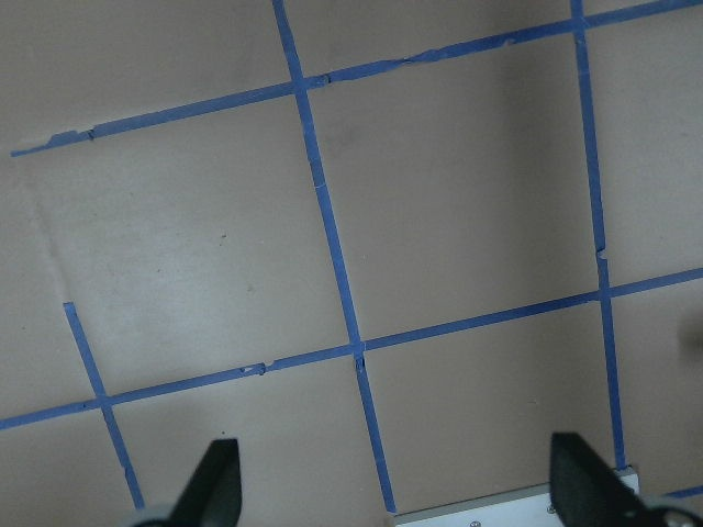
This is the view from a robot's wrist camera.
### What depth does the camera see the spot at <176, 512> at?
111 millimeters

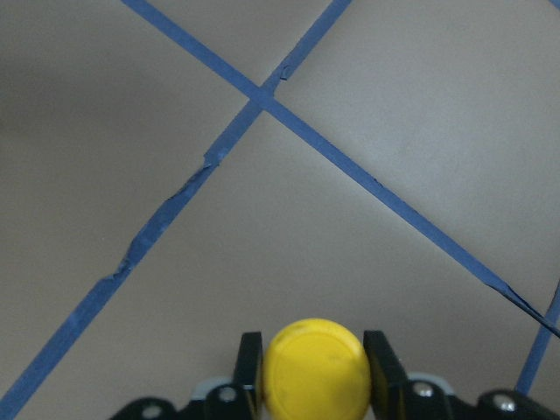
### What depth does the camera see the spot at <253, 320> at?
220 millimeters

